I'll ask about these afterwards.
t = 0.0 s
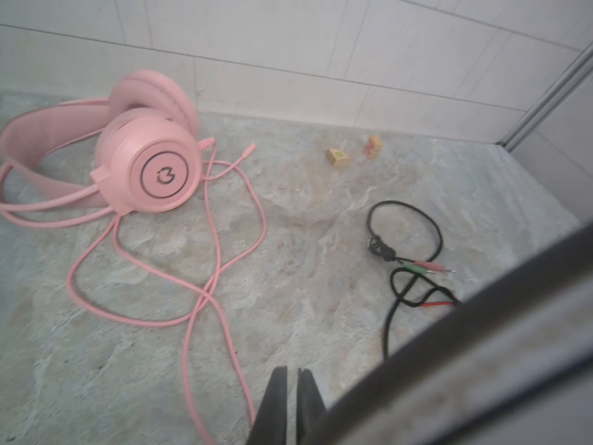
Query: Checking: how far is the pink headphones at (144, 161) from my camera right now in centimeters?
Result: 24.0
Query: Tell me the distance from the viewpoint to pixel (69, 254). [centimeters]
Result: 24.2
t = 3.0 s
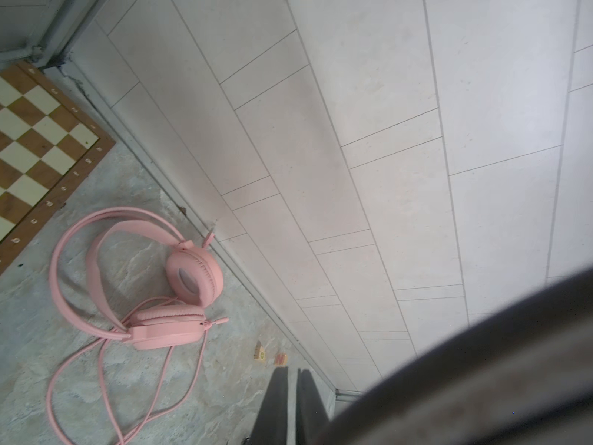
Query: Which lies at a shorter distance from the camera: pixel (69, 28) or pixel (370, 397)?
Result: pixel (370, 397)
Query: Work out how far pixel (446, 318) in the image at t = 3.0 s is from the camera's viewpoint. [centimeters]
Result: 57.2
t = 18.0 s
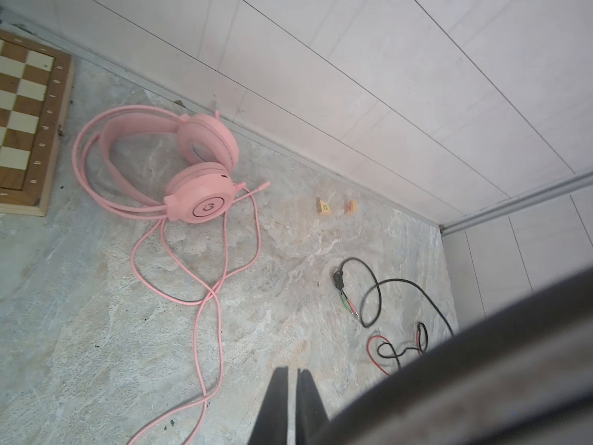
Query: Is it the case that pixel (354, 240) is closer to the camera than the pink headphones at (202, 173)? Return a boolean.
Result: false
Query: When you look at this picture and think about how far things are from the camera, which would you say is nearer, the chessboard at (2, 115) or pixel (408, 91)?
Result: chessboard at (2, 115)
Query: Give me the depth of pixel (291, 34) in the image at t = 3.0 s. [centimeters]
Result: 32.1
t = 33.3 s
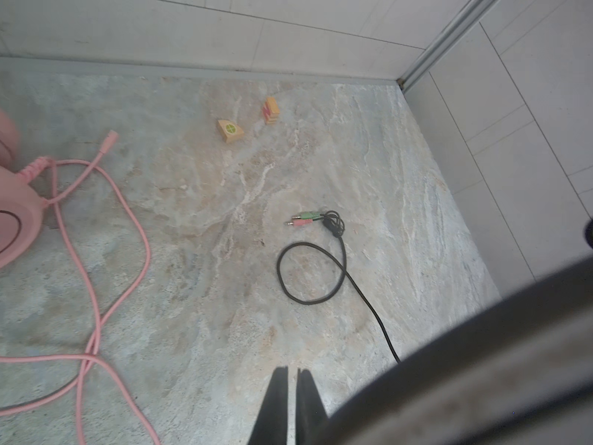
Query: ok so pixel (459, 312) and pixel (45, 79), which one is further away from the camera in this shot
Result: pixel (459, 312)
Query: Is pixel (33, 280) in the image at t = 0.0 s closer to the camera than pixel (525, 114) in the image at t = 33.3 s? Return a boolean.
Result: true
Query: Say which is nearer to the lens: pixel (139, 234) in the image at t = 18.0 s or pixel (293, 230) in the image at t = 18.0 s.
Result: pixel (139, 234) in the image at t = 18.0 s
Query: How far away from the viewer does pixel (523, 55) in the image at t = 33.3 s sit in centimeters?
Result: 53.9
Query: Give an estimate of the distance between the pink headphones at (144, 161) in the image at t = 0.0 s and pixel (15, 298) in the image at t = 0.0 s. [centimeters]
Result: 15.8
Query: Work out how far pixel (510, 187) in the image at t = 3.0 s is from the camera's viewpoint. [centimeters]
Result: 36.8
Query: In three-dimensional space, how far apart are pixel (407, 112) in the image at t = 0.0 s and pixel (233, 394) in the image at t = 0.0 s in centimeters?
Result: 61.3
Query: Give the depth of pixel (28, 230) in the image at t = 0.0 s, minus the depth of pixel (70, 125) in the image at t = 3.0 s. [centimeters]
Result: -8.3
